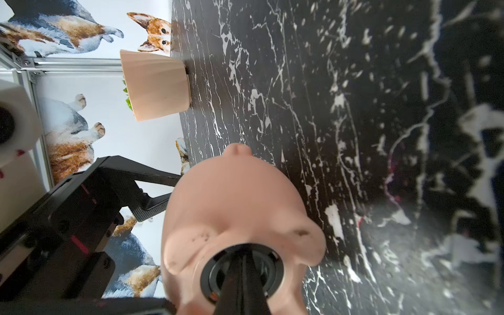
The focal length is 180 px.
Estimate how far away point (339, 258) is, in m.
0.112
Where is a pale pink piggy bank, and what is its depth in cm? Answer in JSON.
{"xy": [234, 196], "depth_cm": 8.3}
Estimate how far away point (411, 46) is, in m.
0.065
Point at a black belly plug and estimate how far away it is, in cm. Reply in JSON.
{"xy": [207, 273], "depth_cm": 8.2}
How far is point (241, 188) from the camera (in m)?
0.086
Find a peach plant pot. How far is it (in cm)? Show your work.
Position in the image: (155, 84)
Endpoints: (127, 86), (186, 73)
Size in pixels = √((186 - 127)² + (86 - 73)²) = 60 px
Actual size ≈ 11.9 cm
Depth = focal length · actual size / size in pixels = 180 · 11.9 / 60 = 35.7 cm
